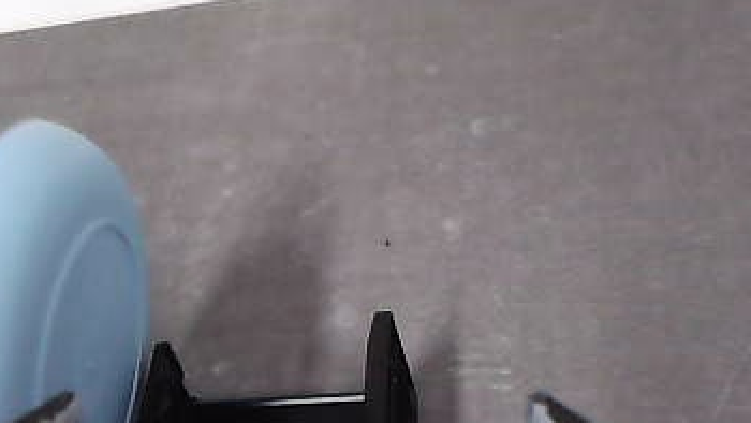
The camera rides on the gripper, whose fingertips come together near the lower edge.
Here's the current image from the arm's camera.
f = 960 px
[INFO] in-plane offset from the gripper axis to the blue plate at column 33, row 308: Left by 86 mm and down by 62 mm
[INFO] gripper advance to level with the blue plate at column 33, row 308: 163 mm
